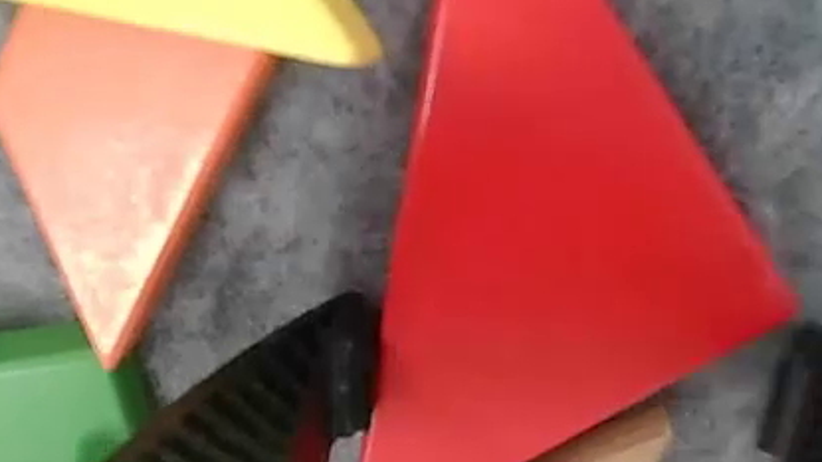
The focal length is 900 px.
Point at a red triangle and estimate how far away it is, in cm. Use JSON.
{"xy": [563, 203], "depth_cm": 10.2}
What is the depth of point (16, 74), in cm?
9.6
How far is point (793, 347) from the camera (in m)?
0.108
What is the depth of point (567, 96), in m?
0.097
